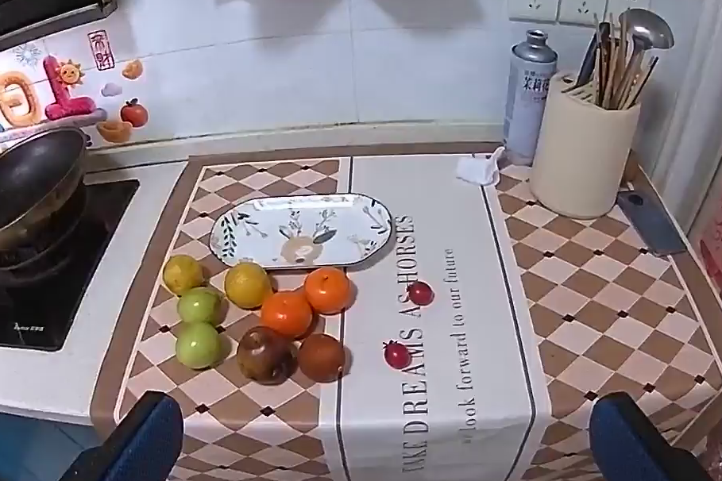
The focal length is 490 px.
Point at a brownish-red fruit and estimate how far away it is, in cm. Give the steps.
Pixel: (320, 355)
Endpoints: (321, 333), (321, 382)
Span in the image = 382 - 333 = 49 px
True span: about 5.8 cm
Depth = focal length * true span / span in the image = 490 * 5.8 / 49 = 58.0 cm
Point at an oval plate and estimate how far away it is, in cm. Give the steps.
Pixel: (294, 233)
Endpoints: (209, 235), (391, 229)
Span in the image = sqrt((391 - 209)^2 + (235 - 229)^2) = 182 px
True span: about 28.3 cm
Depth = focal length * true span / span in the image = 490 * 28.3 / 182 = 76.2 cm
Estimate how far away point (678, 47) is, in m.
0.731
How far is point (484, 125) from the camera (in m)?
0.911
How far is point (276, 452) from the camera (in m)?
0.568
